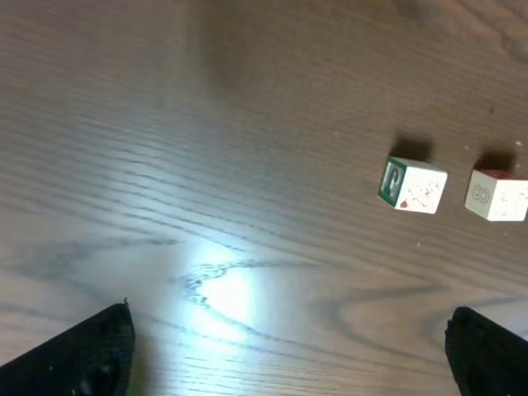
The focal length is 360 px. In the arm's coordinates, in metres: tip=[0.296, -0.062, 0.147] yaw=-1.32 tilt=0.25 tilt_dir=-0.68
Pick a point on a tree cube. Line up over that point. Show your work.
Tree cube: pixel (414, 180)
Going straight down, the gripper lands at: (242, 180)
Offset right in the picture ≈ 0.108 m
Offset up in the picture ≈ 0.002 m
Picture right, in the arm's axes = (cos(yaw), sin(yaw)) = (cos(-1.32), sin(-1.32)) = (0.248, -0.969)
Picture up, in the arm's axes = (-sin(yaw), cos(yaw)) = (0.969, 0.248)
Move = offset right * picture right + offset up * picture up = 0.108 * (0.248, -0.969) + 0.002 * (0.969, 0.248) = (0.029, -0.104) m
New position = tip + move = (0.296, -0.062) + (0.029, -0.104) = (0.325, -0.166) m
Distance to move = sqrt(0.029^2 + (-0.104)^2) = 0.108 m
Lined up to begin with (within 0.02 m)? 0.108 >= 0.02, so no
